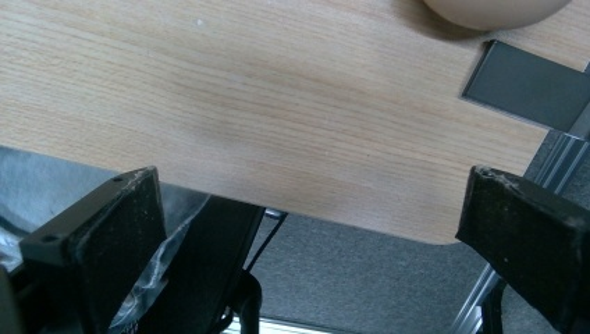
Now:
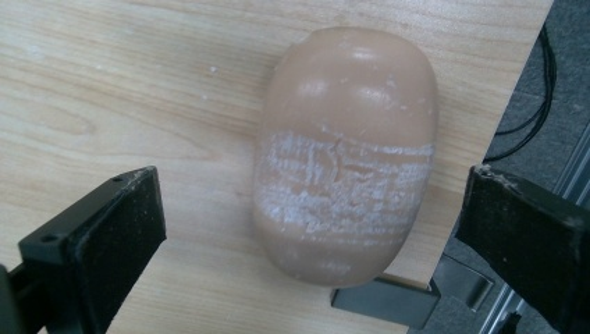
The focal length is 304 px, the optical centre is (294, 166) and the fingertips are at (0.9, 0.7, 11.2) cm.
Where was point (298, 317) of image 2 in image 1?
[415, 122]
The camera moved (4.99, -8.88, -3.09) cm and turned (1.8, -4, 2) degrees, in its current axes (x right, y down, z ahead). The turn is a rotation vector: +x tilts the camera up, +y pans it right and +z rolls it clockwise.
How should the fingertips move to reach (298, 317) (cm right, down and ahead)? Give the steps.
In image 1: (415, 122)
Lens distortion: small
Without the rotation = (415, 122) rotated by (-1.8, 4, -2) degrees = (438, 126)
Shift in y = 126 − 317 = -191 px
Pixels from centre = 126 − 166 = -40 px
Depth = (focal length × move down − pixels from centre × move ahead) / shift = (304 × (-8.88) − (-40) × (-3.09)) / (-191) = (-2699.52 − 123.6) / (-191) = -2823.12 / (-191) = 14.8 cm
Right of the camera = (x − centre x) × depth / focal length = (298 − 294) × 14.8 / 304 = 0.2 cm
Down from the camera = (y − centre y) × depth / focal length = (317 − 166) × 14.8 / 304 = 7.4 cm
From the fingertips = (right, down, depth) − fingertips = (0.2, 7.4, 14.8) − (0.9, 0.7, 11.2) = (-0.7, 6.7, 3.6) cm
If I closed now, would that point be between the fingertips? no
